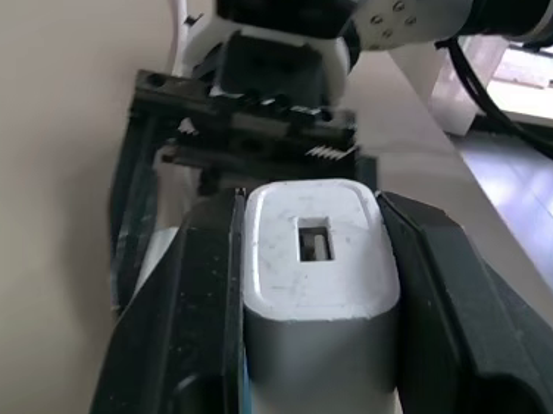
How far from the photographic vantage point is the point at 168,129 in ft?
0.657

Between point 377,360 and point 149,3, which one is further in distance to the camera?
point 149,3

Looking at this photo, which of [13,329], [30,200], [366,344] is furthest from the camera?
[30,200]

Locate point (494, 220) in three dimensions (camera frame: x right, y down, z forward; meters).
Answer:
(0.106, 0.006, 0.290)

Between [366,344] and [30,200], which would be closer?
[366,344]

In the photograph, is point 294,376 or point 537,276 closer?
point 294,376

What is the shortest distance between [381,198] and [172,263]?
3.9cm

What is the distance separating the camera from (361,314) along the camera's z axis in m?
0.076

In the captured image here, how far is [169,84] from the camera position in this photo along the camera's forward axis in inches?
7.55

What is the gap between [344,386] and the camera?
82mm

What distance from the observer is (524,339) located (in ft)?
0.214

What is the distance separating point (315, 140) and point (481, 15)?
12.9cm

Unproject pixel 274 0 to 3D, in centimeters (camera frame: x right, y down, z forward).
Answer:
(-0.1, -5.9, 16.1)

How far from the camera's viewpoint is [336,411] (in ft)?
0.277

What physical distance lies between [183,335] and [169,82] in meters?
0.142

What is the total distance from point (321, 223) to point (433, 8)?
20.6 cm

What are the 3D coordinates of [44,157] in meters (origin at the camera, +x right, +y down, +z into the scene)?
(-0.100, -0.021, 0.245)

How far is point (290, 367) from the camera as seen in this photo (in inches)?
3.14

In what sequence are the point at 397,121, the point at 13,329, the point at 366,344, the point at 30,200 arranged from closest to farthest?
the point at 366,344, the point at 13,329, the point at 30,200, the point at 397,121

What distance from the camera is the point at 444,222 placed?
84 millimetres

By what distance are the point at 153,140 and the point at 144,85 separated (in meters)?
0.018

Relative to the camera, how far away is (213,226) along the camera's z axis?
8.3 cm
